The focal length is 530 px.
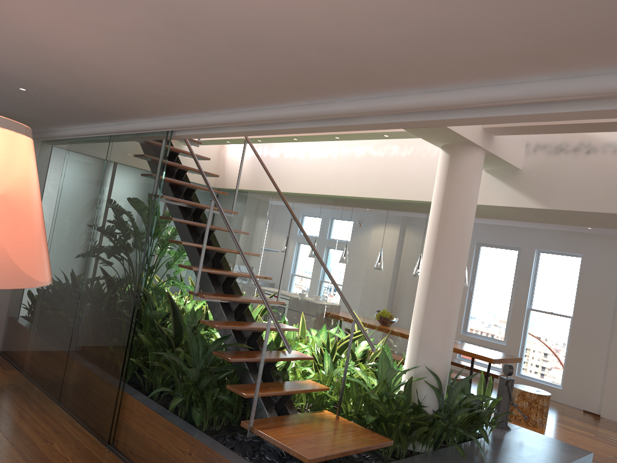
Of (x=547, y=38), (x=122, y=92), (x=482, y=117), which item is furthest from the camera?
(x=122, y=92)

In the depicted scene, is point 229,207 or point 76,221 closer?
point 76,221

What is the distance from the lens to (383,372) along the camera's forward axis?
3.84m

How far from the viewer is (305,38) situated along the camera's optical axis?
1916 mm

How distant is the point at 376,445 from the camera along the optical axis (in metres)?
3.22

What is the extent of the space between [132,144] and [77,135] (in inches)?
36.8

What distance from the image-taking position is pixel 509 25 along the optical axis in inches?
61.4

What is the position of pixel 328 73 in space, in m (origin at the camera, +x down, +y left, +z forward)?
(-0.66, -0.08, 2.24)

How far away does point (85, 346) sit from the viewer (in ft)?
13.9

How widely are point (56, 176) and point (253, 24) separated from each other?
4.14m

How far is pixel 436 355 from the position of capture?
3831mm

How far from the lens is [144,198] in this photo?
155 inches

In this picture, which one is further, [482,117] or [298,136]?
[298,136]

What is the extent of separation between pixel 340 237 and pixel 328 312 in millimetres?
822

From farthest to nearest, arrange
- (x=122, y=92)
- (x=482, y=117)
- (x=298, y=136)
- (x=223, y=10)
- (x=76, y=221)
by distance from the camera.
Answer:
1. (x=298, y=136)
2. (x=76, y=221)
3. (x=122, y=92)
4. (x=482, y=117)
5. (x=223, y=10)

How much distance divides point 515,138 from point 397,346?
2191 millimetres

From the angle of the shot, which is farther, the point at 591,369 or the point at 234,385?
the point at 591,369

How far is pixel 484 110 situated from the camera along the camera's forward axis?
7.22 ft

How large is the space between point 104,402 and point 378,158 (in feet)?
11.0

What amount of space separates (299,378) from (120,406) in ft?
4.28

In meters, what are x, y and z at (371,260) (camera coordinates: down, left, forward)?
(0.30, -0.65, 5.51)

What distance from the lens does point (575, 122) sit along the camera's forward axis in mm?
3413

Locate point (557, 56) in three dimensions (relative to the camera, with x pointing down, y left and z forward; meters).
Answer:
(-0.56, -0.80, 1.71)
